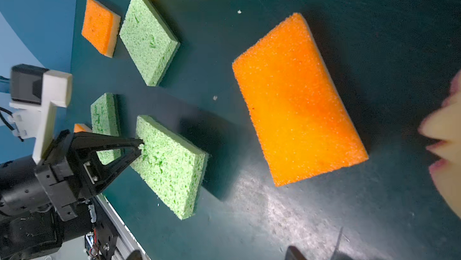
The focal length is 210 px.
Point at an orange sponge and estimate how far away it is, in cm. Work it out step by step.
Location: (308, 137)
Endpoints: (261, 39), (323, 172)
Apparent size = √((323 - 261)² + (172 - 39)²) = 147 px
True size ≈ 11.4 cm
Depth = focal length × true size / apparent size = 210 × 11.4 / 147 = 16.3 cm
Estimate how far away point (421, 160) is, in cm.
13.9
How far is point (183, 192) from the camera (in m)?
0.218
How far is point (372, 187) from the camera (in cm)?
15.6
